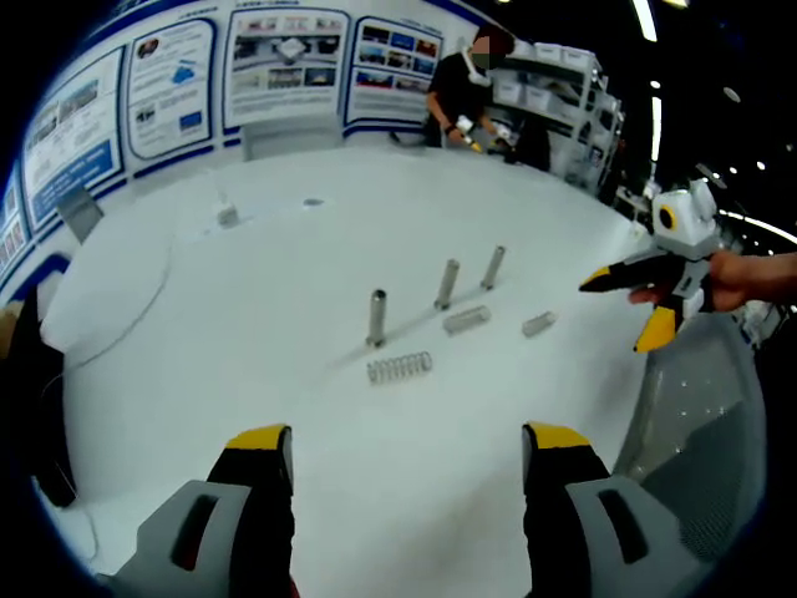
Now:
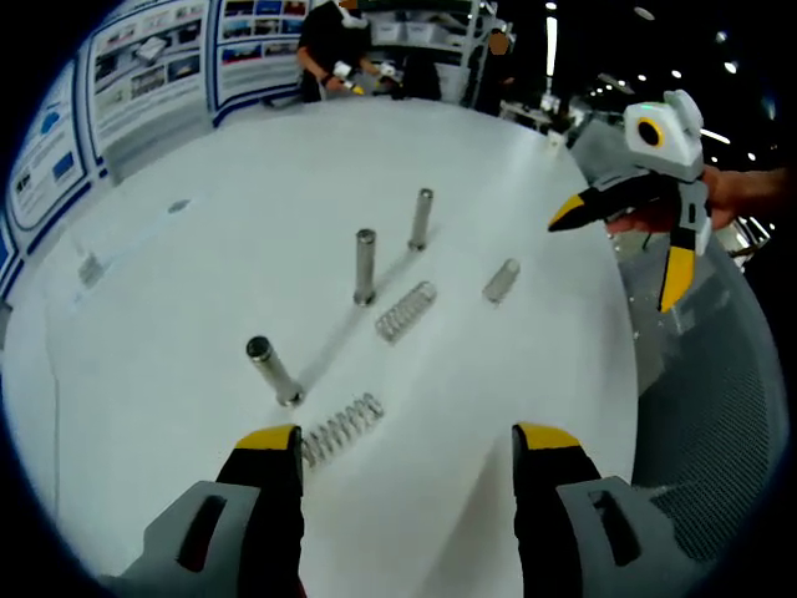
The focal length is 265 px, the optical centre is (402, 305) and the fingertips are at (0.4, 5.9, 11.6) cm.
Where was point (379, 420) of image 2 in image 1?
[426, 373]
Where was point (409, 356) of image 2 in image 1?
[458, 346]
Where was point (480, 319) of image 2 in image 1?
[514, 344]
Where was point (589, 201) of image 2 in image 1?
[615, 271]
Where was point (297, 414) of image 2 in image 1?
[375, 353]
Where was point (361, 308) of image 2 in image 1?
[438, 310]
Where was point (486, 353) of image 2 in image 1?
[509, 363]
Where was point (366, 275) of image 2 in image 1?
[446, 291]
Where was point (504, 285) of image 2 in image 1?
[538, 328]
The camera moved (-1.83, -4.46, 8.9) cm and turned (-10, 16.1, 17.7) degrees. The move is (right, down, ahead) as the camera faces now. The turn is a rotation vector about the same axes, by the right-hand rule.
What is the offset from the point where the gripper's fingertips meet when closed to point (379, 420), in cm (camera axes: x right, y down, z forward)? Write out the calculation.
Match in image 1: (426, 373)
Lens distortion: small
Corrected for the turn = (426, 373) rotated by (10, -16.1, -17.7) degrees = (364, 327)
Parallax in y = 327 − 420 = -93 px
Pixels from centre = 327 − 305 = 22 px
Depth = (focal length × move down − pixels from centre × move ahead) ÷ parallax = (265 × (-4.46) − 22 × 8.9) ÷ (-93) = (-1181.9 − 195.8) ÷ (-93) = -1377.7 ÷ (-93) = 14.8 cm
Right of the camera ≈ -1.4 cm
Down from the camera ≈ 6.9 cm
From the fingertips = (right, down, depth) − fingertips = (-1.4, 6.9, 14.8) − (0.4, 5.9, 11.6) = (-1.8, 1.0, 3.2) cm
Between the fingers? no
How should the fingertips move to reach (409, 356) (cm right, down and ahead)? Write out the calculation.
Match in image 1: (458, 346)
Lens distortion: small
Corrected for the turn = (458, 346) rotated by (10, -16.1, -17.7) degrees = (386, 292)
Parallax in y = 292 − 356 = -64 px
Pixels from centre = 292 − 305 = -13 px
Depth = (focal length × move down − pixels from centre × move ahead) ÷ parallax = (265 × (-4.46) − (-13) × 8.9) ÷ (-64) = (-1181.9 − (-115.7)) ÷ (-64) = -1066.2 ÷ (-64) = 16.7 cm
Right of the camera = (x − centre x) × depth ÷ focal length = (409 − 402) × 16.7 ÷ 265 = 0.4 cm
Down from the camera = (y − centre y) × depth ÷ focal length = (356 − 305) × 16.7 ÷ 265 = 3.2 cm
From the fingertips = (right, down, depth) − fingertips = (0.4, 3.2, 16.7) − (0.4, 5.9, 11.6) = (0.0, -2.7, 5.1) cm
Between the fingers? no
